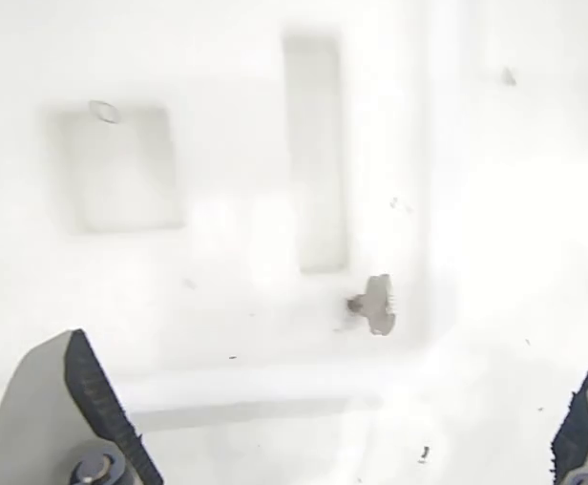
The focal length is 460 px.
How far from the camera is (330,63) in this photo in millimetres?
199

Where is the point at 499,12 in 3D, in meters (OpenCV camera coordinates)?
(0.097, -0.108, 0.227)

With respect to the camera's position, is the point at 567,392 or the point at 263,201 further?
the point at 567,392

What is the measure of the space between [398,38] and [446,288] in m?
0.115

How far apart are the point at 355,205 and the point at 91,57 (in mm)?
114

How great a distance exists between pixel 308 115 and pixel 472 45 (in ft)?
0.304

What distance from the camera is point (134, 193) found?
0.657 ft

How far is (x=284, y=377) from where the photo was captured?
20.6 cm

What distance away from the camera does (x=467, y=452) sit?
25.0 centimetres

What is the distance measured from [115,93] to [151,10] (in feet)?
0.105

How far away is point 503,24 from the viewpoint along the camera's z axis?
0.747ft

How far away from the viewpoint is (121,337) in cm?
20.3

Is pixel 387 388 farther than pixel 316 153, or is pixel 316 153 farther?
pixel 387 388

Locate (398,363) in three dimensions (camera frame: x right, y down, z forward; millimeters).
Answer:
(53, 61, 226)

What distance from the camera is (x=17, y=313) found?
20.0 cm

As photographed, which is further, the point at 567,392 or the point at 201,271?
the point at 567,392

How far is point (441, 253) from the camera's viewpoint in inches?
9.00
